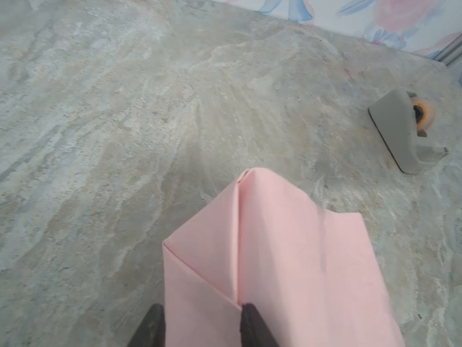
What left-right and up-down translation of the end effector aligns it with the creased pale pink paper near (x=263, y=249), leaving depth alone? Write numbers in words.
right by twenty-five millimetres, then up by seventeen millimetres
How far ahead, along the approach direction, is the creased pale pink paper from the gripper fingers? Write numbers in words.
sixteen millimetres
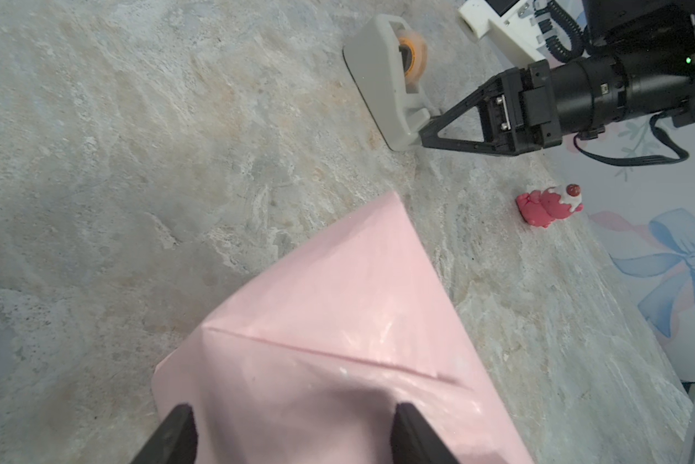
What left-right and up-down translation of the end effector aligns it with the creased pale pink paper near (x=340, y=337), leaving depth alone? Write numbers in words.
right by thirteen millimetres, then up by ten millimetres
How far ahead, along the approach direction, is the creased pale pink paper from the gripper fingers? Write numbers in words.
seventeen millimetres
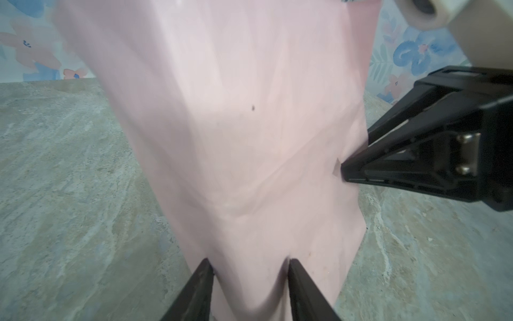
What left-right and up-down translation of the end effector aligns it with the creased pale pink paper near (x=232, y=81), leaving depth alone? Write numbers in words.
left by five millimetres, then up by eighty-four millimetres
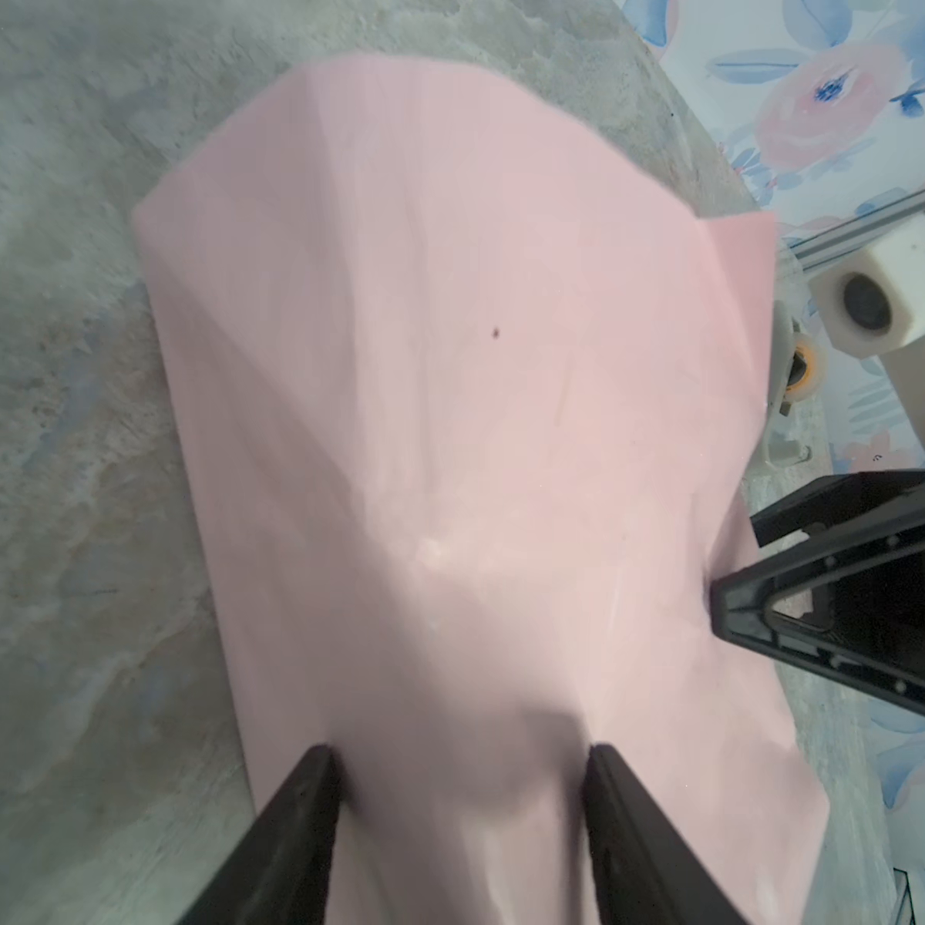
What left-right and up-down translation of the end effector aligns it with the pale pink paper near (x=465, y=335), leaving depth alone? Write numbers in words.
right by one millimetre, then up by seventy millimetres
